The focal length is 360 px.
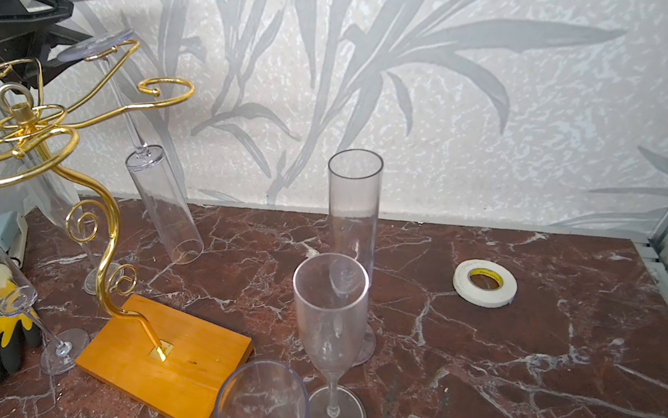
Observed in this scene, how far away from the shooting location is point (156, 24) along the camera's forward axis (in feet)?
1.824

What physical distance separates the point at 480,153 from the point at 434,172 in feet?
0.222

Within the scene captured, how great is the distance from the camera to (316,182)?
2.242 ft

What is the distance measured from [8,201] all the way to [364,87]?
0.816 meters

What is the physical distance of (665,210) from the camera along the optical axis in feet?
2.041

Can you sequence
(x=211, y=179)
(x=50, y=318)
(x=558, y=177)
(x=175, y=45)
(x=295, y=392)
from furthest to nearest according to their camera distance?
(x=211, y=179) > (x=558, y=177) > (x=175, y=45) > (x=50, y=318) > (x=295, y=392)

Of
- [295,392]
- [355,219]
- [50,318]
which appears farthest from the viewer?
[50,318]

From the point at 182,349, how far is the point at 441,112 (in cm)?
48.9

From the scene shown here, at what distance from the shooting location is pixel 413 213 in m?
0.690

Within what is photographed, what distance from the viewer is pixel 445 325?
0.486m

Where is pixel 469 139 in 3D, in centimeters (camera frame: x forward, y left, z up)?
(60.6, -19.4, 9.5)

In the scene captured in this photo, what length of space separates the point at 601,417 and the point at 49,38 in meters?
0.658

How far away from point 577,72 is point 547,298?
0.270m

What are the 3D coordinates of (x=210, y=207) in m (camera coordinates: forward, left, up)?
(0.689, 0.254, 0.002)

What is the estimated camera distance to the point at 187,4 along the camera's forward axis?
53.7 centimetres

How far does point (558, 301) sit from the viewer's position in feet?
1.702

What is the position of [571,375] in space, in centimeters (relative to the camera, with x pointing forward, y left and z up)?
(44.1, -25.2, -17.3)

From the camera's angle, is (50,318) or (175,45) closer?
(50,318)

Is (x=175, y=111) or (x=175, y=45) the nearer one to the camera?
(x=175, y=45)

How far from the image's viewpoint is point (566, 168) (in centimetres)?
61.1

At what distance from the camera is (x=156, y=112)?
0.646 meters

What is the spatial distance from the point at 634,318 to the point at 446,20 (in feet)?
1.345
